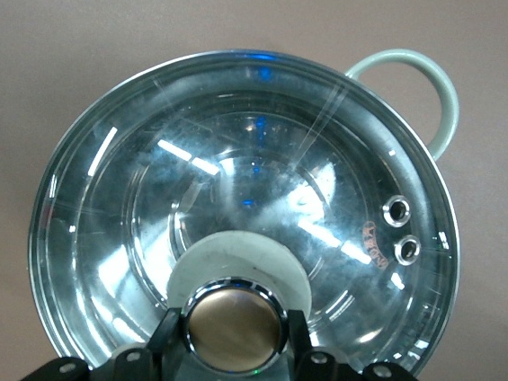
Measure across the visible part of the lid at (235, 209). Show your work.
Real span ≈ 24.0 cm
Opposite edges: (35, 204), (453, 215)
Span in the image = sqrt((453 - 35)^2 + (215 - 204)^2) = 418 px
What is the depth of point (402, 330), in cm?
21.6
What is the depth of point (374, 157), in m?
0.201
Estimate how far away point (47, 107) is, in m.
0.307
